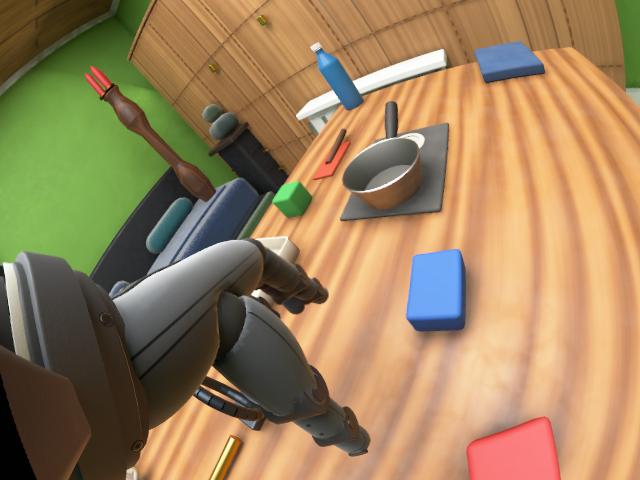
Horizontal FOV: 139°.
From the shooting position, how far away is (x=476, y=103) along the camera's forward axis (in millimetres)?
403

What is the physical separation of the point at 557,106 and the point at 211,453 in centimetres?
74.1

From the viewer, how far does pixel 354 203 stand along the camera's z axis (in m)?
0.41

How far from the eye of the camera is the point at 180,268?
8.0cm

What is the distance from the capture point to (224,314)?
78 mm

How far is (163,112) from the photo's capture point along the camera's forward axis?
7.136 feet

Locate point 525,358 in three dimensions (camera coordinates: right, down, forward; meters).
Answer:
(0.167, 0.096, 0.154)

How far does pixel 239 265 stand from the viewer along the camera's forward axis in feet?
0.34

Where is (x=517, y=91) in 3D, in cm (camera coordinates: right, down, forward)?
(38.1, -28.6, 35.2)

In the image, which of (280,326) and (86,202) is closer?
(280,326)

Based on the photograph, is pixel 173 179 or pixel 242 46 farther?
pixel 173 179

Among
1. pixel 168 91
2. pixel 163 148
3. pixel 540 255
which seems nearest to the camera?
pixel 540 255

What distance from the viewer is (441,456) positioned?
14.4 centimetres

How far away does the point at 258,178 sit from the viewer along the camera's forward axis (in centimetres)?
202.0

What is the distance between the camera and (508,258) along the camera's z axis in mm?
216

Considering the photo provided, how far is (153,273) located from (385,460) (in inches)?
8.88

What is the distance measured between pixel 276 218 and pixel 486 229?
40.3 centimetres

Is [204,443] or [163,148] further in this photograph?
[163,148]

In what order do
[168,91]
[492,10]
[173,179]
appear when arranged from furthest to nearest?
[173,179], [168,91], [492,10]

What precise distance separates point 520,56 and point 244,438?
858 millimetres

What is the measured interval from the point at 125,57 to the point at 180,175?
5.625 ft

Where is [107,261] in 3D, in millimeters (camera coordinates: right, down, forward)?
(-1769, 179, 1702)

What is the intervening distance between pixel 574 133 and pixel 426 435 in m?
0.42
